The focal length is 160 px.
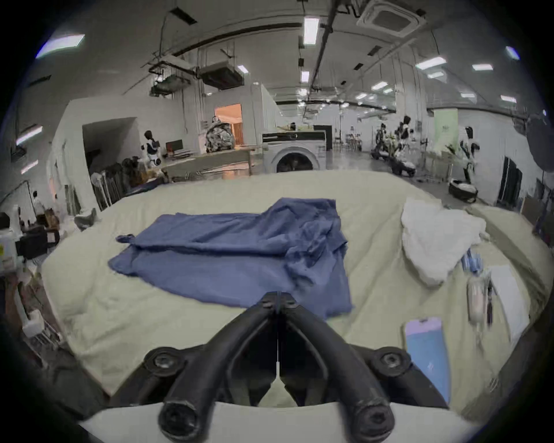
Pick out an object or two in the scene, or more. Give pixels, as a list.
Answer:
- phone [428, 353]
- white garment [434, 236]

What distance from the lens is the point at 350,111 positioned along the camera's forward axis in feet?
19.496

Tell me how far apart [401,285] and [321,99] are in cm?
821.8

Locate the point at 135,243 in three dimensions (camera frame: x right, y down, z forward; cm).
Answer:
(-41.8, 6.6, 36.5)

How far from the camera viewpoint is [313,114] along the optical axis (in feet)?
20.806

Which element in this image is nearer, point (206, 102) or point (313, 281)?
point (313, 281)

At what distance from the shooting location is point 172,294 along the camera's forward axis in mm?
248

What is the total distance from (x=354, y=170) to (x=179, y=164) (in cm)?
122.5

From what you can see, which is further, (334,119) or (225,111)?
(334,119)

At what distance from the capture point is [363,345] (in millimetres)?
152

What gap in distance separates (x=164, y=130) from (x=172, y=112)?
862mm

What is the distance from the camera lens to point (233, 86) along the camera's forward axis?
15.629 ft

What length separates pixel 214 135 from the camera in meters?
1.238

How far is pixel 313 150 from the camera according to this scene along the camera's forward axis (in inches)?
54.16

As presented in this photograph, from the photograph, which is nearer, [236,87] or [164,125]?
[164,125]

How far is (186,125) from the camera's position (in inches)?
194.70

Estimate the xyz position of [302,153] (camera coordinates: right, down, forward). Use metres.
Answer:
(0.236, -0.619, 1.406)

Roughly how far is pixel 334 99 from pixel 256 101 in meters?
3.661
